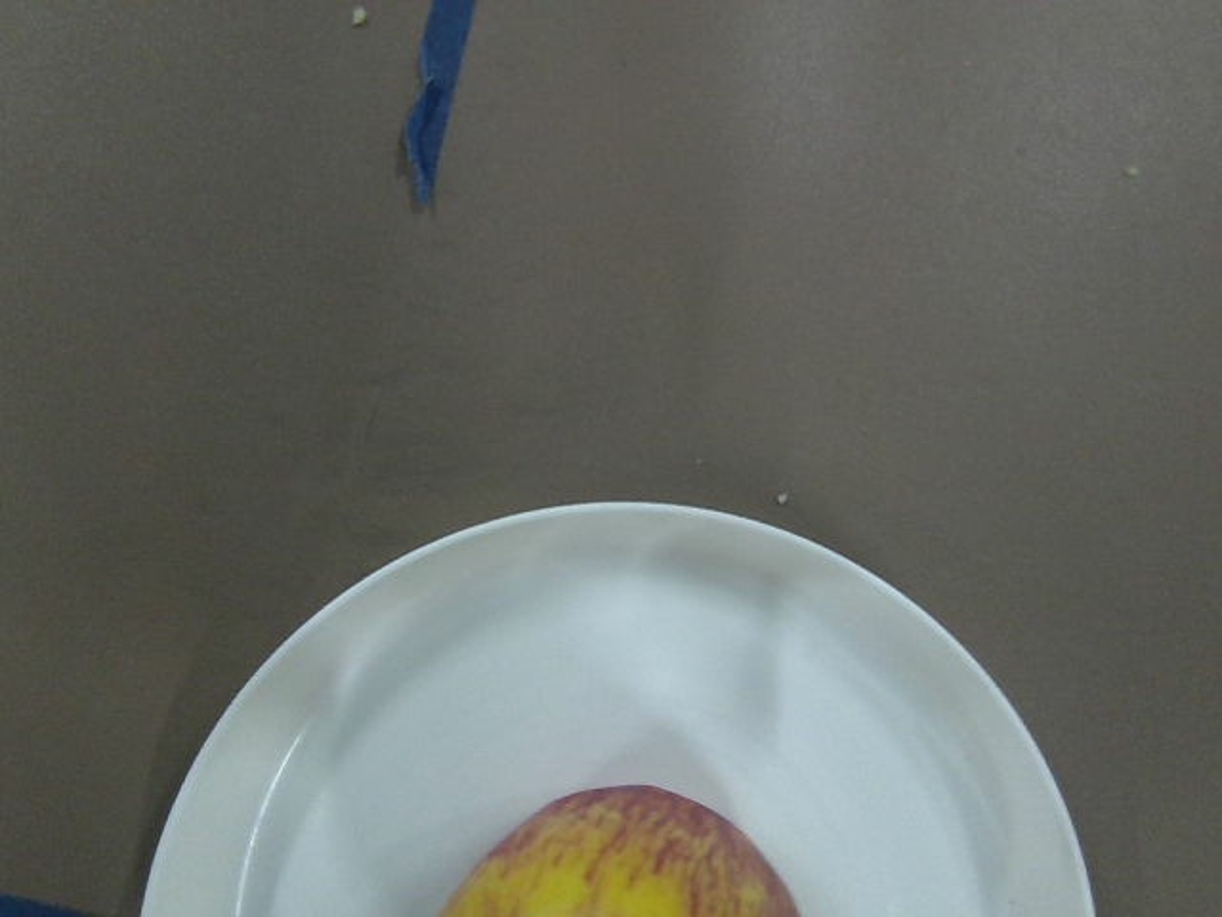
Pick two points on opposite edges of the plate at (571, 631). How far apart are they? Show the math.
Physical size ≈ 15.3 cm
Opposite edges: (228, 709), (1012, 709)
Apparent size = 1012 - 228 = 784 px
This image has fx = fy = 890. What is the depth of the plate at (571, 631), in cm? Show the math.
Distance = focal length * physical size / apparent size = 890 * 15.3 / 784 = 17.4 cm
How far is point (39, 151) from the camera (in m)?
0.196
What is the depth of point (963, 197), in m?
0.203
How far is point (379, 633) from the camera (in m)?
0.177
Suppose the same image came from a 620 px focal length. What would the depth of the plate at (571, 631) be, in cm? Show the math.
Distance = focal length * physical size / apparent size = 620 * 15.3 / 784 = 12.1 cm
